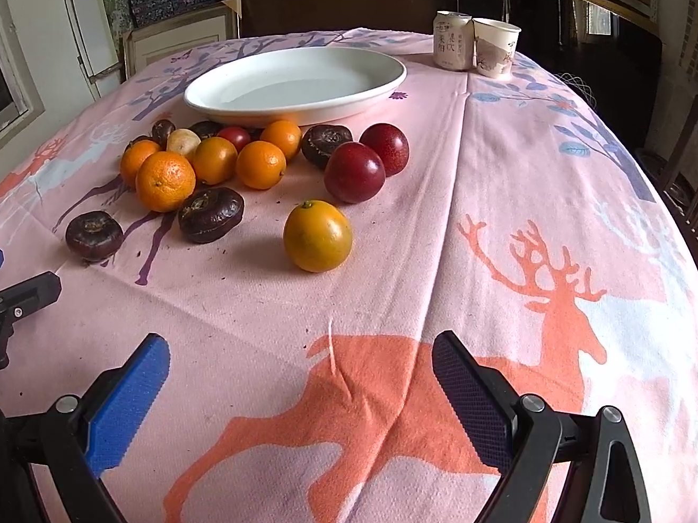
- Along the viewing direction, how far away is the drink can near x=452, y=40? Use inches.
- It's about 14.6 inches away.
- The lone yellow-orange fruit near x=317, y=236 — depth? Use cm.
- 16.3 centimeters or so.
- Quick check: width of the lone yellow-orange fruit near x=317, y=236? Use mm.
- I'd estimate 37 millimeters.
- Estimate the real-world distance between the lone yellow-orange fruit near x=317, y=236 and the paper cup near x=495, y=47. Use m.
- 0.413 meters or so.
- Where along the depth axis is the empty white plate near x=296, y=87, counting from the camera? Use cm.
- Its depth is about 37.8 centimeters.
